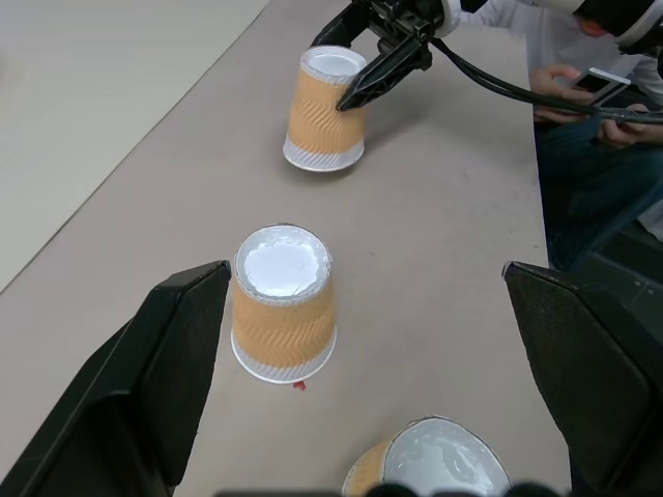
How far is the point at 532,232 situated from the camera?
37.4 centimetres

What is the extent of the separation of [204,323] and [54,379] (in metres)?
0.24

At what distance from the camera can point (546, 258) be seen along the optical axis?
0.36 metres

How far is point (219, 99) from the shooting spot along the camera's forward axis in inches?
18.22

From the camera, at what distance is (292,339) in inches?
9.22

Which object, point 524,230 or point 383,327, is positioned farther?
point 524,230

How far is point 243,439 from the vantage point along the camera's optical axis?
0.24 m

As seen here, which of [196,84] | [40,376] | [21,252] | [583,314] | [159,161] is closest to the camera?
[583,314]

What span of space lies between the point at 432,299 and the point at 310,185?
0.15 metres

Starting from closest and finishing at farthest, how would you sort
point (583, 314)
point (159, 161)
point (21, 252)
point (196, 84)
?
point (583, 314) → point (21, 252) → point (159, 161) → point (196, 84)

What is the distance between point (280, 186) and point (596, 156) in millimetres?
799

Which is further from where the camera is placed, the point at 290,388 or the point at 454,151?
the point at 454,151

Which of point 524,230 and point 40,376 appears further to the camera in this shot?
point 524,230

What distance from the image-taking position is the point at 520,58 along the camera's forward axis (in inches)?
25.12

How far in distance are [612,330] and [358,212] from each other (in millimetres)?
305

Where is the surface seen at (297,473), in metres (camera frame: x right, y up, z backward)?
(-0.020, -0.128, -0.232)

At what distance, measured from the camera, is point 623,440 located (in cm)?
6.3

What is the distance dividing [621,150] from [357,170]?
29.23 inches

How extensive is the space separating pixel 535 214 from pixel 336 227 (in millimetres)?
194

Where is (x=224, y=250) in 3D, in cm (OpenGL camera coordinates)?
(-8.7, 0.0, -32.9)

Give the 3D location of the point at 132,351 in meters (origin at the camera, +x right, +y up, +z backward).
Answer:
(-0.031, -0.016, -0.063)

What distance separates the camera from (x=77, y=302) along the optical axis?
29.1 cm

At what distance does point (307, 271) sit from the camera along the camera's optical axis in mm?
226
